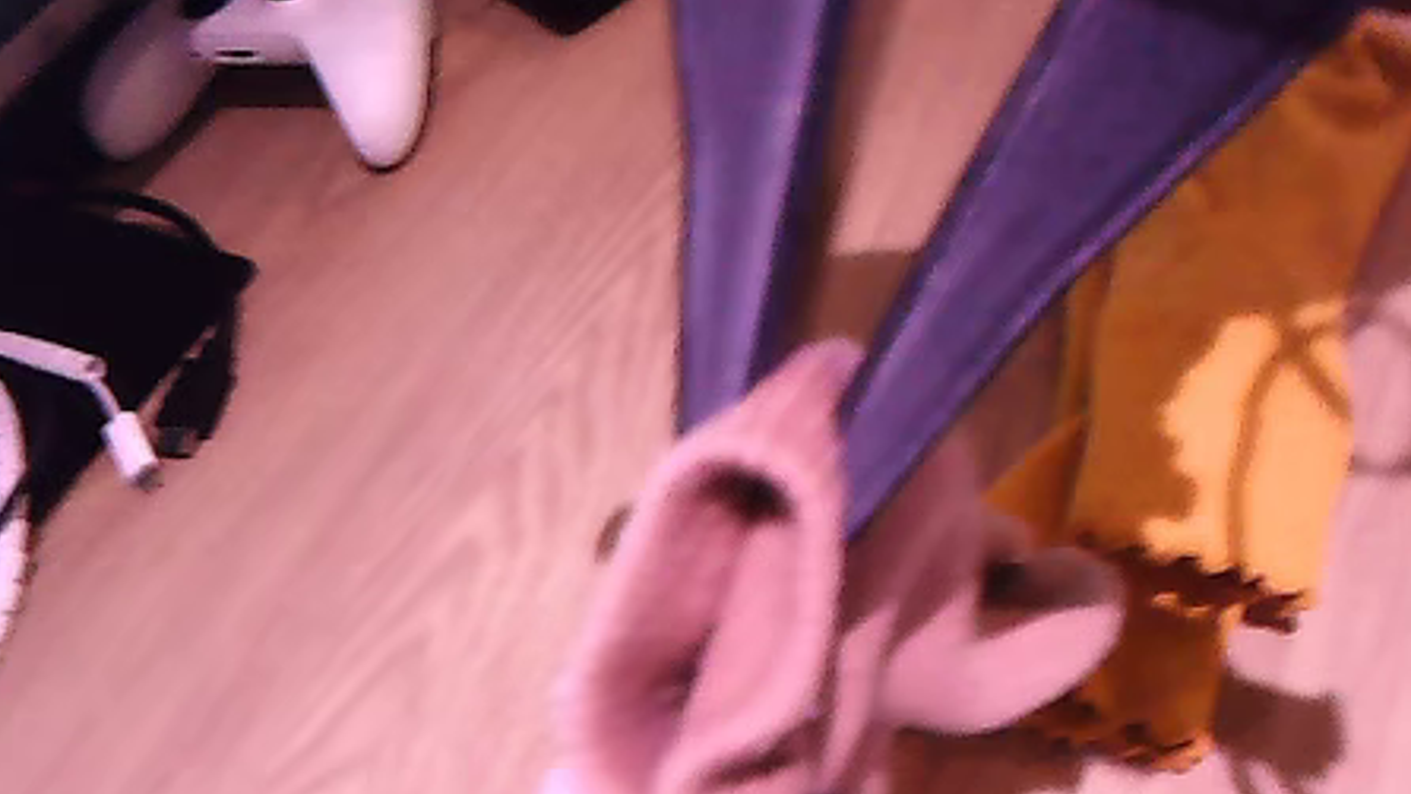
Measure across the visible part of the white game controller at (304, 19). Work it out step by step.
Actual span ≈ 12.5 cm
Endpoints: (136, 15), (430, 23)
Apparent span = √((430 - 136)² + (23 - 15)²) = 294 px
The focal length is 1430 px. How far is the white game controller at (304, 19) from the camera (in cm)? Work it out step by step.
Distance from the camera = focal length · actual span / apparent span = 1430 · 12.5 / 294 = 60.8 cm
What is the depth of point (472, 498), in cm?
45.6
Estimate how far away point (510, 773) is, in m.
0.393
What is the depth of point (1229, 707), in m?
0.356
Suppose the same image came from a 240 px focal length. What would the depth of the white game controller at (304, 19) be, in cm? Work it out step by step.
Distance from the camera = focal length · actual span / apparent span = 240 · 12.5 / 294 = 10.2 cm
